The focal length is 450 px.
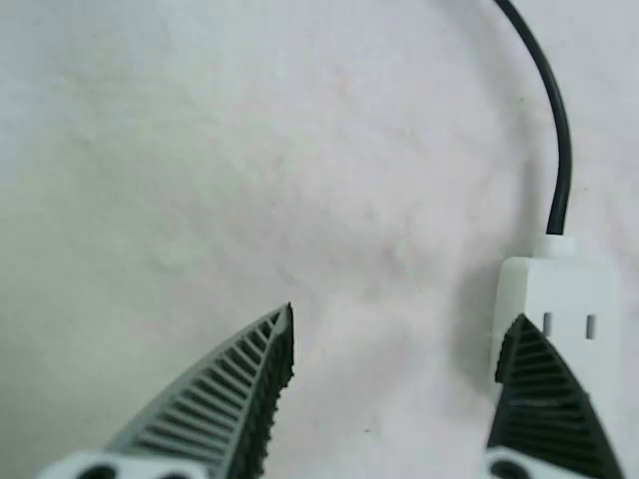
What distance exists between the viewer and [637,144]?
14.2 cm

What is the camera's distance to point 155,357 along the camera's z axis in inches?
6.13

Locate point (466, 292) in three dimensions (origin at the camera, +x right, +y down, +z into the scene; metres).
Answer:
(0.048, 0.017, 0.147)

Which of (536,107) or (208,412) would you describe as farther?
(536,107)

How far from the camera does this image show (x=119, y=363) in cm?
15.7

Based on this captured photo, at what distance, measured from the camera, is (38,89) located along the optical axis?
158 millimetres

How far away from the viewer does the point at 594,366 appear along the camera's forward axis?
12.5cm

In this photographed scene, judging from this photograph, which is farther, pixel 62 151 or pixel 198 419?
pixel 62 151

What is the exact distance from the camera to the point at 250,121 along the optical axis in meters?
0.152

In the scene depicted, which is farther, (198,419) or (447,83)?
(447,83)

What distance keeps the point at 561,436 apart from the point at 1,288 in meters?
0.176

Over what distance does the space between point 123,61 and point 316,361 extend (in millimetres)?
122

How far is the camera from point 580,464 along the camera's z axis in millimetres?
72

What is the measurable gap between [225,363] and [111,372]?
78mm

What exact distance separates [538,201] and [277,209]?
0.085 meters

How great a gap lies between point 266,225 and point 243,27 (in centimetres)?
6.7

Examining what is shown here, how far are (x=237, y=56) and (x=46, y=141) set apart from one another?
2.88 inches

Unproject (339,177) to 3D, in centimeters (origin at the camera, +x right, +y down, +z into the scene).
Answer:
(0.7, -2.1, 15.0)

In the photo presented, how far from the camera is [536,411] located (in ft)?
0.275

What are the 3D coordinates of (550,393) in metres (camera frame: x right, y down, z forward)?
(0.045, 0.029, 0.088)

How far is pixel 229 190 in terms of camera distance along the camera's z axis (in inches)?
6.02
